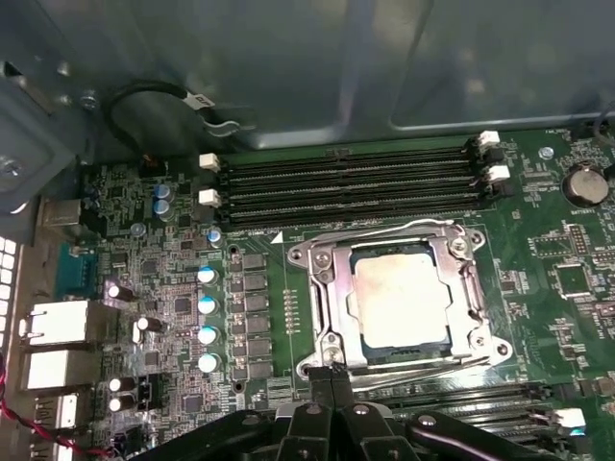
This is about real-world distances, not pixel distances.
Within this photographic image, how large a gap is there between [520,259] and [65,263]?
0.746ft

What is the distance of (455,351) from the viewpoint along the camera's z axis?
175mm

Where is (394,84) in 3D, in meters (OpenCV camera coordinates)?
(0.041, -0.069, 0.176)

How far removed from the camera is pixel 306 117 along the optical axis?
0.646 feet

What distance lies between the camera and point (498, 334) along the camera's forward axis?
18.4 centimetres

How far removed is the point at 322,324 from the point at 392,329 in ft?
0.108

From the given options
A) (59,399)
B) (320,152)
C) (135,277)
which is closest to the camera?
(59,399)

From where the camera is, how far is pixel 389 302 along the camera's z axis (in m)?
0.181

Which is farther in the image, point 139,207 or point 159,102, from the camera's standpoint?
point 139,207

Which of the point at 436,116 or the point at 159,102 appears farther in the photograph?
the point at 436,116

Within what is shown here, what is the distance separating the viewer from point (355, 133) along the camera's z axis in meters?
0.210

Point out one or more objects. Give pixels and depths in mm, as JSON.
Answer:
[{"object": "motherboard", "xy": [145, 241], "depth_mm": 198}]

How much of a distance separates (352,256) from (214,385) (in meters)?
0.090

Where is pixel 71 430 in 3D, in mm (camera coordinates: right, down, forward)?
(-98, 82, 157)

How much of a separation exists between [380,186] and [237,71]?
0.092m

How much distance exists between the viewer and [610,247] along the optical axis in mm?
198

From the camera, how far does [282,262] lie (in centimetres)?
19.5

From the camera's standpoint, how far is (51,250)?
0.582 feet
